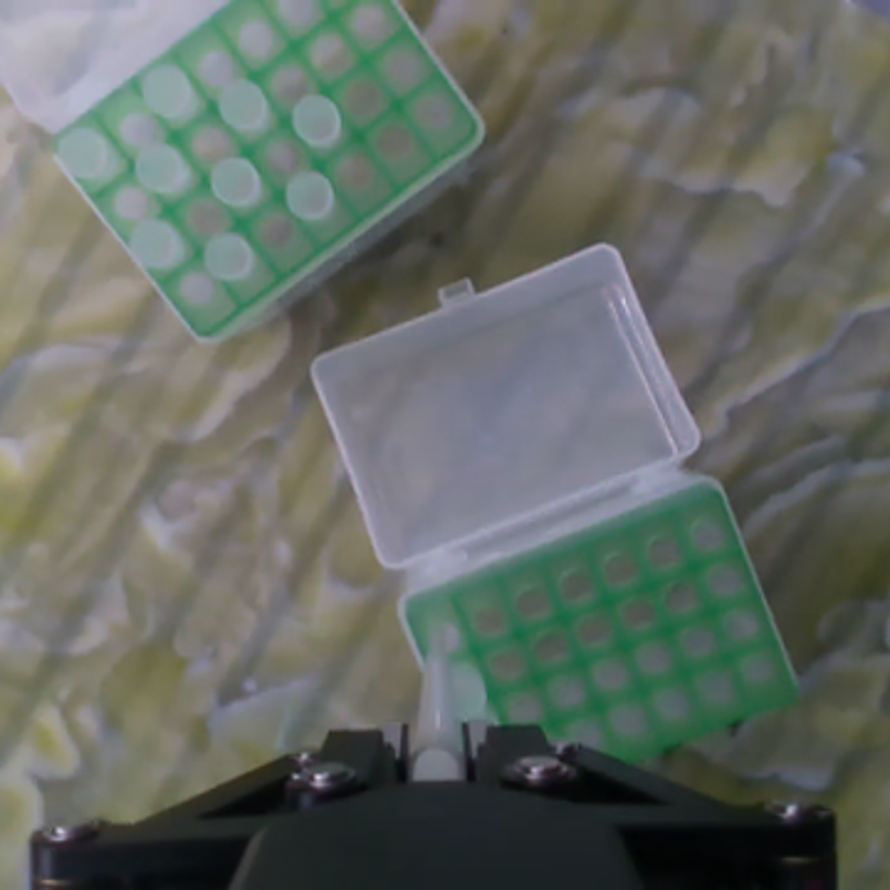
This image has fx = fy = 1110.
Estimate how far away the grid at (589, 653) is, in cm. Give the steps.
Actual span: about 10.3 cm
Opposite edges: (487, 693), (757, 589)
Span in pixels = sqrt((757 - 487)^2 + (693 - 589)^2) = 289 px
Depth = focal length * actual span / span in pixels = 1110 * 10.3 / 289 = 39.6 cm
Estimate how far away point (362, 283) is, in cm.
51.3
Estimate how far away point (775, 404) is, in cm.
52.3
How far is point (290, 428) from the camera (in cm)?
52.0
